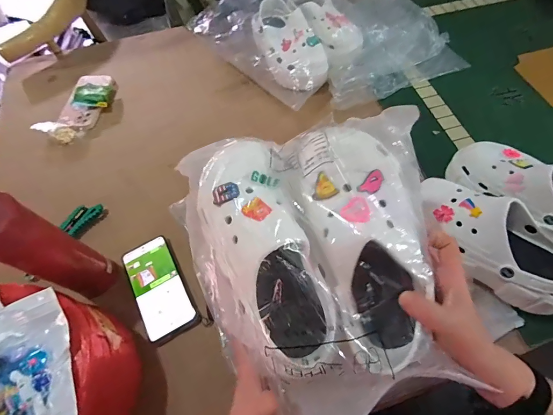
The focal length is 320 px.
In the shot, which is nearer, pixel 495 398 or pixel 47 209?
pixel 495 398

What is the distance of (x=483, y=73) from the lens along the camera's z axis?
1026 millimetres

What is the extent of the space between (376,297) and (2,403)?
397mm

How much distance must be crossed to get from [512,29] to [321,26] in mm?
613

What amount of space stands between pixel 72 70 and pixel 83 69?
0.027m

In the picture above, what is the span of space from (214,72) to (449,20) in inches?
32.41

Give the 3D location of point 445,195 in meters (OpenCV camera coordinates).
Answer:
(0.263, -0.019, 0.479)

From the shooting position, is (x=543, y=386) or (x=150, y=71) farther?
(x=150, y=71)

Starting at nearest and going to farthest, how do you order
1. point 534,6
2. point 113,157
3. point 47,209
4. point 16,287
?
point 16,287, point 47,209, point 113,157, point 534,6

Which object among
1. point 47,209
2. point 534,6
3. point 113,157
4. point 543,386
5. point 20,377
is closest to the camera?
point 543,386

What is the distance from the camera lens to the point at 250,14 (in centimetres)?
76.3

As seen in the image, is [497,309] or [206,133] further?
[206,133]

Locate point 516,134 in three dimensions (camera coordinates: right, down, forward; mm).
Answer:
(572, -174, 723)

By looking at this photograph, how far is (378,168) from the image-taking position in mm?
312

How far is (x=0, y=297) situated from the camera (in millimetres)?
393

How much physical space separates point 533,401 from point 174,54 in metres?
0.918

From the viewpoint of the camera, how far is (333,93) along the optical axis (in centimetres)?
68.9

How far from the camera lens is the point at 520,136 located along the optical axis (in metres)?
0.717

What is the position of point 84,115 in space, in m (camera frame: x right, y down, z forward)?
(-0.415, -0.201, 0.748)

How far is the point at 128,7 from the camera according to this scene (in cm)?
216.1

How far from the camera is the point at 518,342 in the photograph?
1.420 ft

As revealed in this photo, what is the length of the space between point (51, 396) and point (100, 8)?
2.399m

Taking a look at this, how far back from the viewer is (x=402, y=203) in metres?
0.310
